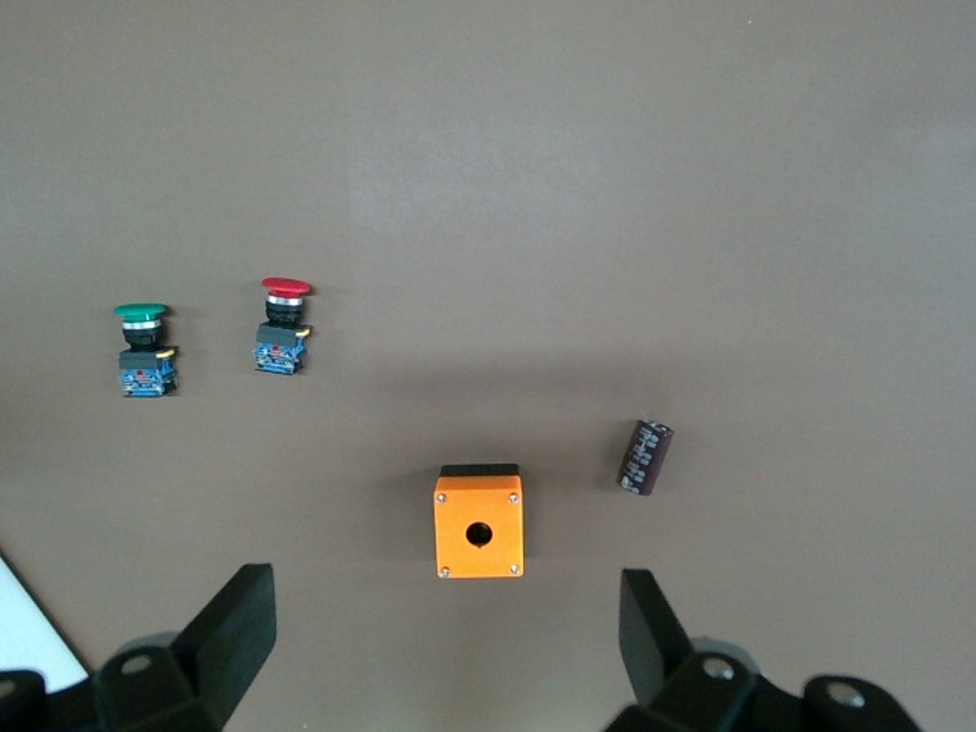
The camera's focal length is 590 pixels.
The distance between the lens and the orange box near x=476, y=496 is 48.4 cm.
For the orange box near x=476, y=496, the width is 7.2 cm.
